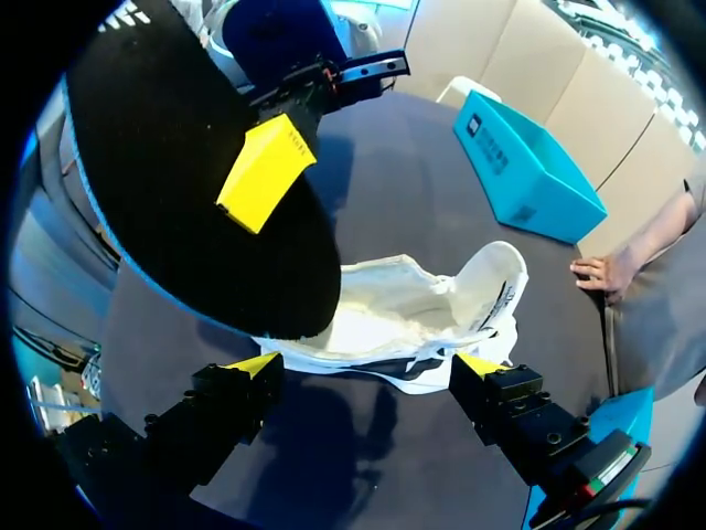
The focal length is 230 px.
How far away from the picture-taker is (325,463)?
17.4 centimetres

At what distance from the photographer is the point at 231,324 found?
6.2 cm

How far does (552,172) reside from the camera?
1.568ft

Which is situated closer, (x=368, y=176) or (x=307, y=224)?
(x=307, y=224)

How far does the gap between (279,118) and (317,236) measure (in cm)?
6.8

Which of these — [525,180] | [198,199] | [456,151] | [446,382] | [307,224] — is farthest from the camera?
[456,151]

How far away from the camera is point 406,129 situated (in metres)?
0.477

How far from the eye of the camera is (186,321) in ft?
0.682

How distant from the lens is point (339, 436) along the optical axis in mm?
191

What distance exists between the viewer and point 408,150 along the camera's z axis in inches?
16.89

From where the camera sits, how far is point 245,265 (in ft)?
0.231

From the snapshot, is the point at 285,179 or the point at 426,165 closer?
the point at 285,179

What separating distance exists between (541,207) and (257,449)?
54.6 cm

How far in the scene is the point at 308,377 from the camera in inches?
8.46

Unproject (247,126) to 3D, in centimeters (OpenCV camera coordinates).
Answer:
(-4.7, -5.6, 6.8)

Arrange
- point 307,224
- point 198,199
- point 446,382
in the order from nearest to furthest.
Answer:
1. point 198,199
2. point 307,224
3. point 446,382

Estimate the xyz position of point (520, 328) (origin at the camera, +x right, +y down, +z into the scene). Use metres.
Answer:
(0.226, 0.085, 0.287)

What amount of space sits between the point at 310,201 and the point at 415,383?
0.596 feet

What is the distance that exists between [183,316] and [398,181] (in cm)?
37.9

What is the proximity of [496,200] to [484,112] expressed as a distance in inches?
8.89

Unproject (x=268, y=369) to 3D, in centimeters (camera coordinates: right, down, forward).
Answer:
(-4.3, 4.2, 8.7)

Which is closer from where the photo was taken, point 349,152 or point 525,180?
point 525,180

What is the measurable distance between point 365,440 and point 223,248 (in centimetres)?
22.7
